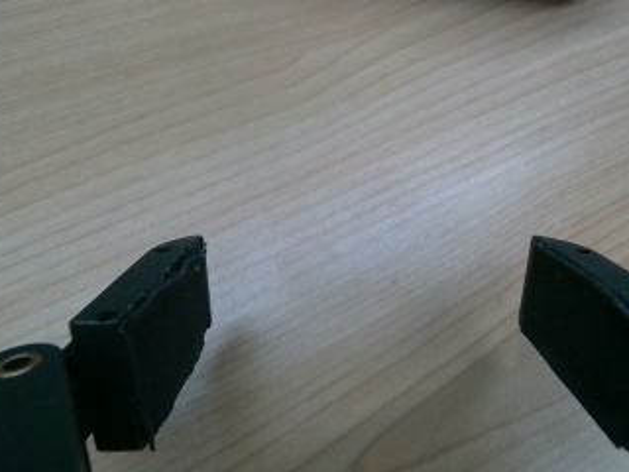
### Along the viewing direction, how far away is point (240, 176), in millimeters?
The depth is 137 mm.

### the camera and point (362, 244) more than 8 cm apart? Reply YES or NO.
YES

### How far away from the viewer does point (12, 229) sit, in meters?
Maybe 0.129 m.

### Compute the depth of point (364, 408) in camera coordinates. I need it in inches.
It's roughly 4.1 in from the lens.

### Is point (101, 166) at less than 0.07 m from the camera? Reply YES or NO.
NO

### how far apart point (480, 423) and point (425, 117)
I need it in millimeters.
The distance is about 98 mm.

